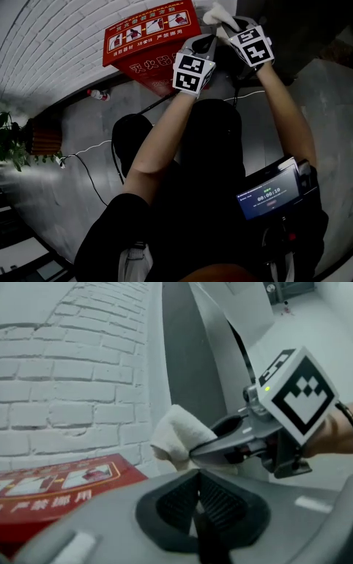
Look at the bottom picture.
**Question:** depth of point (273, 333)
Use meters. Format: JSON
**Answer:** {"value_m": 1.538}

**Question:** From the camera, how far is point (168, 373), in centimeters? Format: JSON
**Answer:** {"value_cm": 37.8}

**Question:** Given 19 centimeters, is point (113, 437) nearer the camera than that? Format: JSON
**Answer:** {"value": false}

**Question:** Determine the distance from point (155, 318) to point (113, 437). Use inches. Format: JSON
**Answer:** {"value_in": 21.7}

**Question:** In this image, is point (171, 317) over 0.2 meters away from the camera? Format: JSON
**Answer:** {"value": true}

